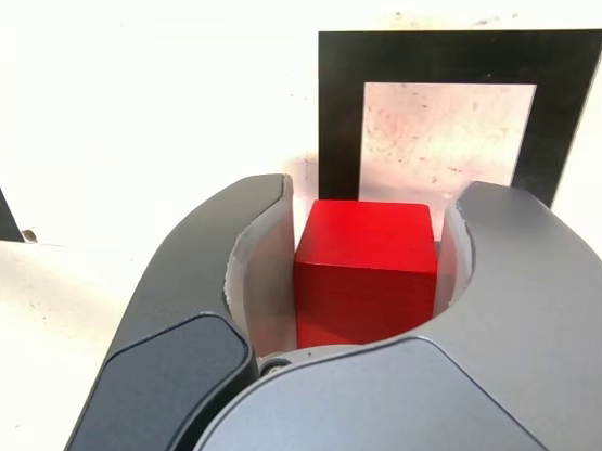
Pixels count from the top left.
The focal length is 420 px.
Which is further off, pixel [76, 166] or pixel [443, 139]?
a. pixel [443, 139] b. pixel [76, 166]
b. pixel [76, 166]
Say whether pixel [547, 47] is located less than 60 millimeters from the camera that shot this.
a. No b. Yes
a. No
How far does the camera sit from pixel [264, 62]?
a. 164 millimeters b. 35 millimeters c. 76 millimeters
a. 164 millimeters
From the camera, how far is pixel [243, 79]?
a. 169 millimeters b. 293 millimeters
a. 169 millimeters
